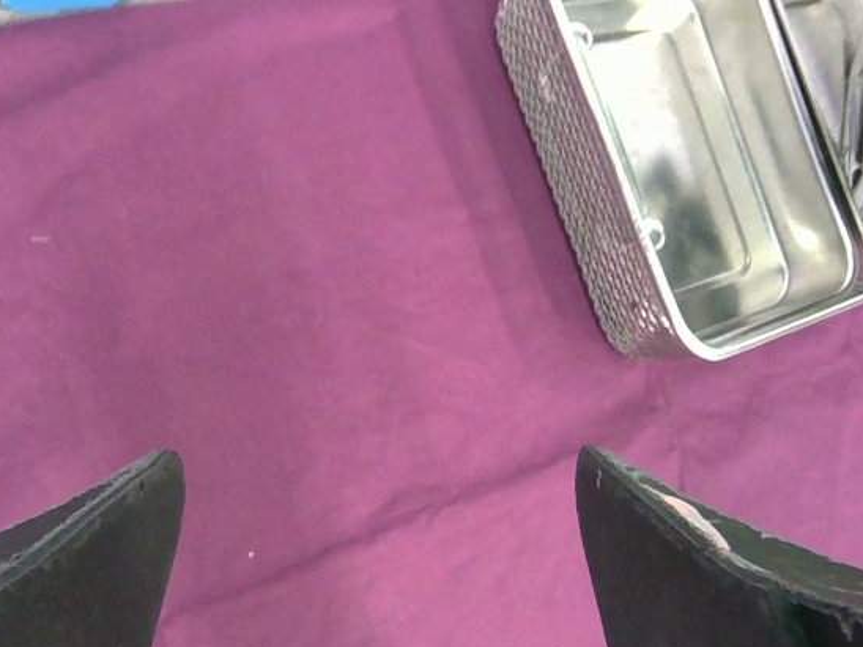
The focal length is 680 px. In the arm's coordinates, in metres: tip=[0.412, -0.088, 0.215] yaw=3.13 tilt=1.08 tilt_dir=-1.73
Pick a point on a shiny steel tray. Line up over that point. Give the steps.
Shiny steel tray: at (677, 90)
Where the gripper would land: (270, 487)
Offset right in the image: about 0.257 m
Offset up in the image: about 0.257 m
Image right, in the arm's axes = (cos(yaw), sin(yaw)) = (cos(3.13), sin(3.13)) = (-1.000, 0.012)
Image up, in the arm's axes = (-sin(yaw), cos(yaw)) = (-0.012, -1.000)
Move = offset right * image right + offset up * image up = 0.257 * (-1.000, 0.012) + 0.257 * (-0.012, -1.000) = (-0.260, -0.254) m
Goal = tip + move = (0.412, -0.088) + (-0.260, -0.254) = (0.152, -0.342) m
Distance to move = sqrt((-0.260)^2 + (-0.254)^2) = 0.363 m
Lined up to begin with (within 0.02 m)? 0.363 >= 0.02, so no
